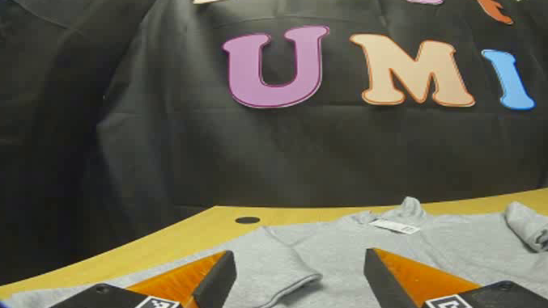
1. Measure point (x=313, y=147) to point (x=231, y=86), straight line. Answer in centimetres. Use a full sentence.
A straight line from point (x=313, y=147) to point (x=231, y=86) would be 28.1 cm long.
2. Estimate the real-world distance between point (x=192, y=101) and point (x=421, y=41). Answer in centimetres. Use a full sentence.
The distance separating point (x=192, y=101) and point (x=421, y=41) is roughly 67.7 cm.
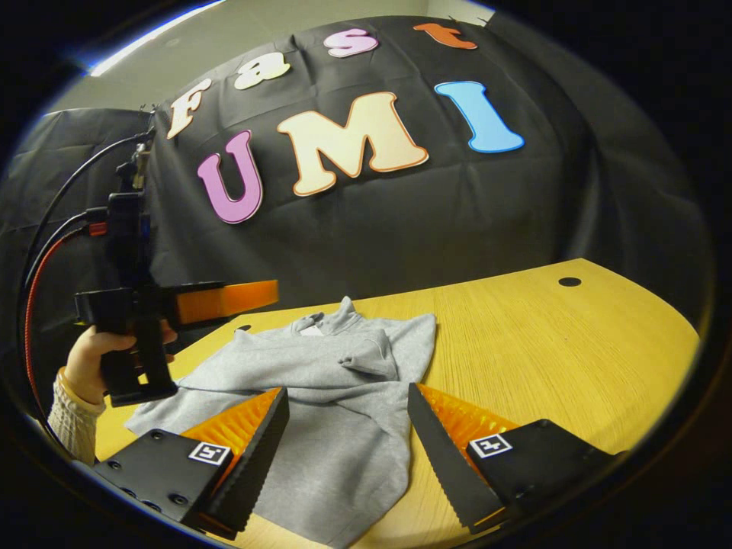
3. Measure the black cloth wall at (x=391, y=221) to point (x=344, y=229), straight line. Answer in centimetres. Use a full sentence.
A straight line from the black cloth wall at (x=391, y=221) to point (x=344, y=229) would be 12.8 cm long.
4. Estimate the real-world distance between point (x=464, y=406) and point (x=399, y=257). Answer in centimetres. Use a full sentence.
The distance separating point (x=464, y=406) and point (x=399, y=257) is roughly 54.7 cm.
